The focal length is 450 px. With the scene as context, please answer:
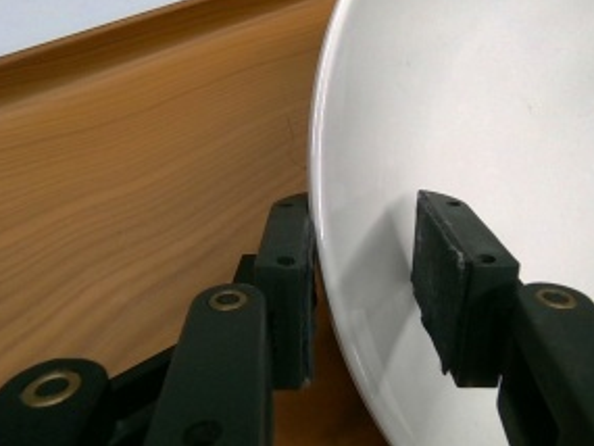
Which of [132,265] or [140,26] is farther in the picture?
[140,26]

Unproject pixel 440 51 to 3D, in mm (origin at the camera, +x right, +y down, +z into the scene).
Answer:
(38, -46, 118)

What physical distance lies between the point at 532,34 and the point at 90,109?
0.459 ft

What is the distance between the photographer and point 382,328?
0.101 meters

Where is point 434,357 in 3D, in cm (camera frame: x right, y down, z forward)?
(3.4, 3.3, 10.7)

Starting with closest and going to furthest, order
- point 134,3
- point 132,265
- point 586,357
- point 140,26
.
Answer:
point 586,357, point 132,265, point 140,26, point 134,3

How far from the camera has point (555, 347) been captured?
0.190 ft

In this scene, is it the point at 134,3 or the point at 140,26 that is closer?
the point at 140,26

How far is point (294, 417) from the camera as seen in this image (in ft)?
0.405

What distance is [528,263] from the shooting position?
12.9 centimetres

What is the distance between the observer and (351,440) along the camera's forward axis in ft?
0.404

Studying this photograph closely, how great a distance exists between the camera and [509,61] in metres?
0.130

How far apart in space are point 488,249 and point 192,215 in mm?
92

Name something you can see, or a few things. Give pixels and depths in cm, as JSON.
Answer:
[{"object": "plate", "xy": [572, 190], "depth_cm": 13.9}, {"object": "tray", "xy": [82, 190], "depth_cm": 14.0}]

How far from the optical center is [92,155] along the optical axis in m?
0.145

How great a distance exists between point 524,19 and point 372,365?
110 millimetres

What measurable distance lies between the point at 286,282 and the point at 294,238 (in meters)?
0.012

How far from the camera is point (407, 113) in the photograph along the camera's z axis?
0.114 meters
